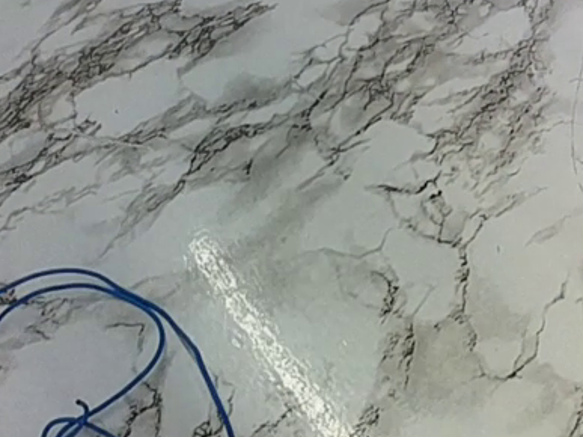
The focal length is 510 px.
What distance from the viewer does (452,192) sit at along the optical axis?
222 mm

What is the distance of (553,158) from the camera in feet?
0.762

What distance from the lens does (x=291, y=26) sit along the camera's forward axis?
0.890ft

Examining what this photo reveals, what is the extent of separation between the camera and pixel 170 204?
0.715 feet

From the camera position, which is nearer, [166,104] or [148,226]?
[148,226]

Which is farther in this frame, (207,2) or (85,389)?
(207,2)

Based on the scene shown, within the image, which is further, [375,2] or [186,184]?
[375,2]

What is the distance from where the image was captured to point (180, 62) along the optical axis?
25.7 centimetres

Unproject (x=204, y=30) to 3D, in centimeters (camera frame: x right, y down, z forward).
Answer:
(-5.1, -10.4, 26.9)

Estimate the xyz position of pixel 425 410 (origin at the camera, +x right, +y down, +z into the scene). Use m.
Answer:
(0.049, 0.073, 0.177)

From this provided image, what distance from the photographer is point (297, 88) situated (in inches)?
9.80

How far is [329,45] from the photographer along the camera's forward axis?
0.866 feet

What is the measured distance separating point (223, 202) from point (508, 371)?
0.138 metres

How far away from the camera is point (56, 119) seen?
239mm

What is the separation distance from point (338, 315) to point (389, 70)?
135 millimetres

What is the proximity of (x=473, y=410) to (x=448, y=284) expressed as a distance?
0.053 meters

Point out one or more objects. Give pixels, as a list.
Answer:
- thin blue cable (67,436)

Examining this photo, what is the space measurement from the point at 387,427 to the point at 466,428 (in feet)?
0.100
